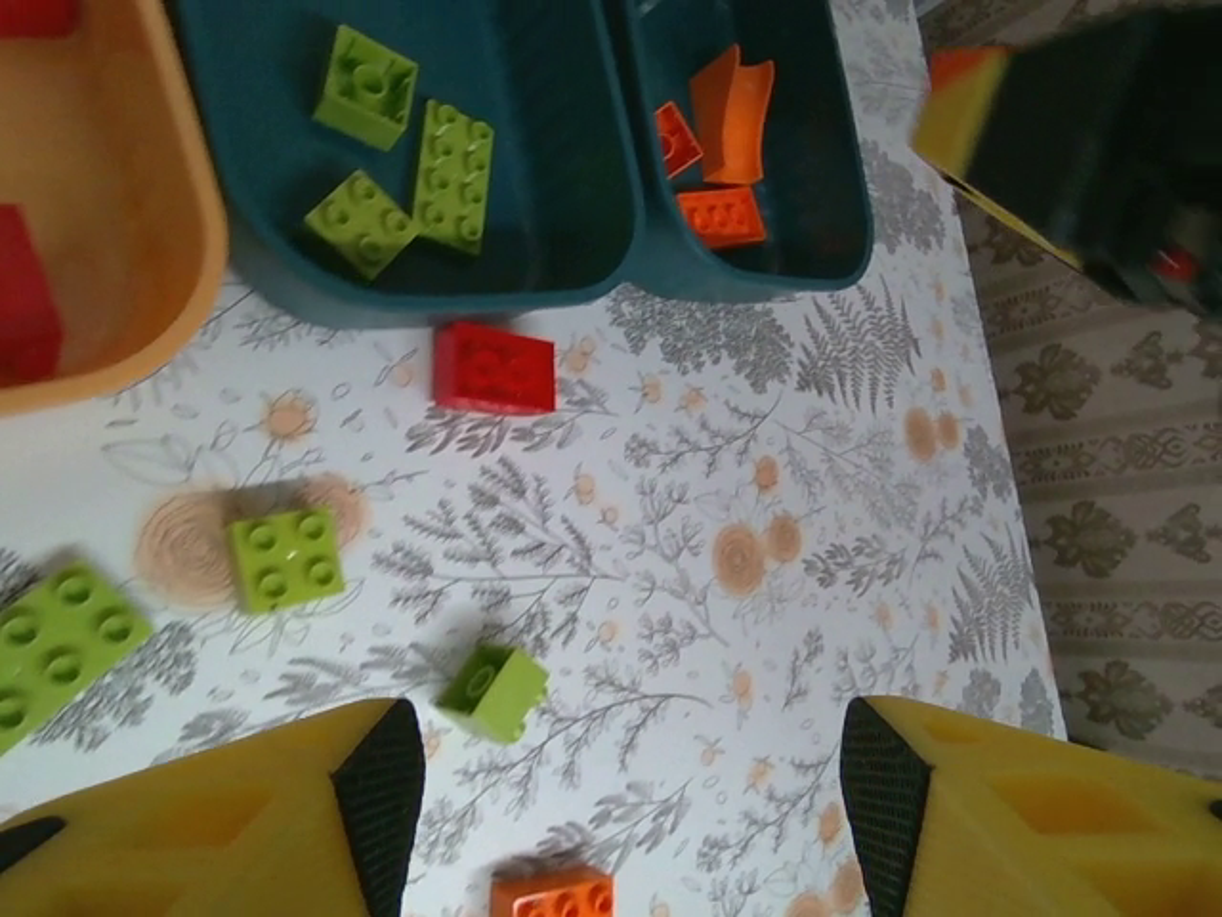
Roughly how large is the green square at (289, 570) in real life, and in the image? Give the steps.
True size ≈ 3.1 cm
Edges: (278, 514), (296, 604)
Apparent size = sqrt((296 - 278)^2 + (604 - 514)^2) = 92 px
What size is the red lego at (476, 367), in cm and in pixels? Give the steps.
True size ≈ 5.1 cm
Edges: (434, 367), (554, 367)
Apparent size = 554 - 434 = 120 px
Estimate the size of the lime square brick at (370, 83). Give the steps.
True size ≈ 3.8 cm
Edges: (355, 138), (381, 44)
Apparent size = sqrt((381 - 355)^2 + (138 - 44)^2) = 98 px
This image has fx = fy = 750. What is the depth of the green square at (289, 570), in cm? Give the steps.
Depth = focal length * true size / apparent size = 750 * 3.1 / 92 = 25.3 cm
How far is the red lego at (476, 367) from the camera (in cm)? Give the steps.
Depth = focal length * true size / apparent size = 750 * 5.1 / 120 = 31.9 cm
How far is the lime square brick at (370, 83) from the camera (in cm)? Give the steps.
Depth = focal length * true size / apparent size = 750 * 3.8 / 98 = 29.1 cm
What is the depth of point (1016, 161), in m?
0.210
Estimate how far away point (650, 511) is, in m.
0.375
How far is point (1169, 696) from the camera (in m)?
0.607
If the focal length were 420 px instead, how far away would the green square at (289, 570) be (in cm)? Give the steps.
Depth = focal length * true size / apparent size = 420 * 3.1 / 92 = 14.2 cm
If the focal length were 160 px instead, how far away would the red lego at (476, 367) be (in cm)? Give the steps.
Depth = focal length * true size / apparent size = 160 * 5.1 / 120 = 6.8 cm
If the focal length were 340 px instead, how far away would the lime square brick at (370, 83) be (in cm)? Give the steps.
Depth = focal length * true size / apparent size = 340 * 3.8 / 98 = 13.2 cm
